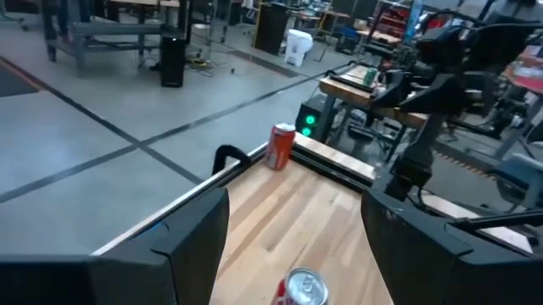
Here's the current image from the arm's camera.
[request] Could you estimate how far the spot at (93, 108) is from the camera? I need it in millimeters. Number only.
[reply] 2506
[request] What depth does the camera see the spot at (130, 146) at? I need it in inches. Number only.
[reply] 84.2
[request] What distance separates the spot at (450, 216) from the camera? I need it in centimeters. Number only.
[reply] 72.3
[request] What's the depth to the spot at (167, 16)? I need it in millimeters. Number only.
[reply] 3565
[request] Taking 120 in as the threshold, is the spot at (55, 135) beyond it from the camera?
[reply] No.
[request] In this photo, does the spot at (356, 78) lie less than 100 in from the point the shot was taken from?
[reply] Yes.
